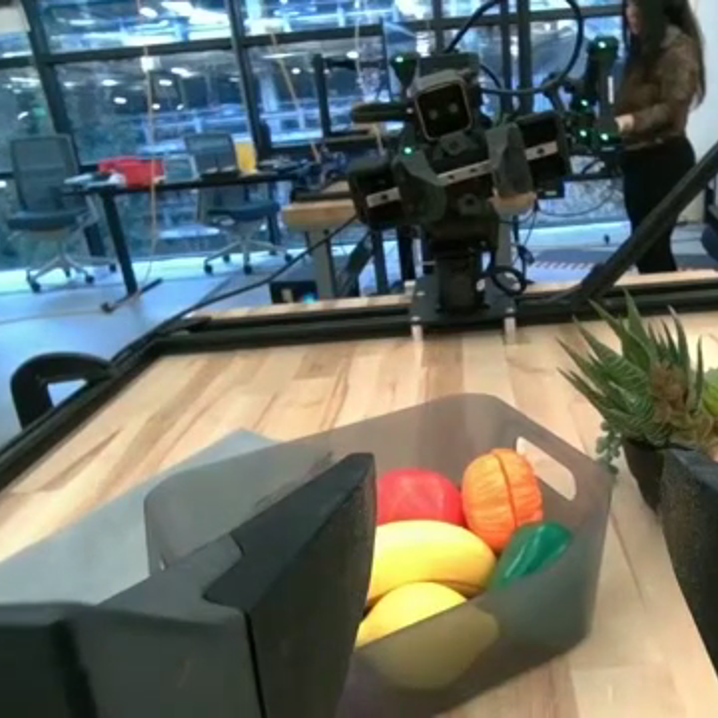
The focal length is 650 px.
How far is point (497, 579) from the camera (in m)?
0.30
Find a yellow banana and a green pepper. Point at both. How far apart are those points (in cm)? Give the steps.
Yellow banana: pixel (427, 549), depth ~ 29.8 cm
Green pepper: pixel (541, 539), depth ~ 30.0 cm
Difference across the image ~ 5.3 cm
Depth difference = 30.0 - 29.8 = 0.2 cm
Distance = sqrt(difference across the image**2 + depth difference**2) = sqrt(5.3**2 + 0.2**2) = 5.3 cm
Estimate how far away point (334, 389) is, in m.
0.62
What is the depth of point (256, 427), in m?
0.56
